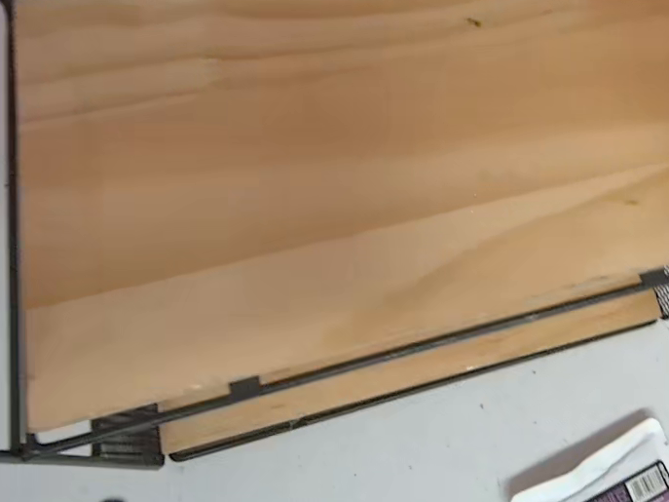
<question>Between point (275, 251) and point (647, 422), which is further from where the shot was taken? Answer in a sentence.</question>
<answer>It would be point (647, 422).</answer>
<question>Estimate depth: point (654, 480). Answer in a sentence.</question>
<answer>I'd say 0.35 m.</answer>
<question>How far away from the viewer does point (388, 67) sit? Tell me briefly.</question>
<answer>0.24 m, roughly.</answer>
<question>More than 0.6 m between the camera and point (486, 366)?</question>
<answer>no</answer>
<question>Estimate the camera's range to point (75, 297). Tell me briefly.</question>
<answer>Around 0.23 m.</answer>
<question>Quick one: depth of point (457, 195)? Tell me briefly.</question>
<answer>Maybe 0.23 m.</answer>
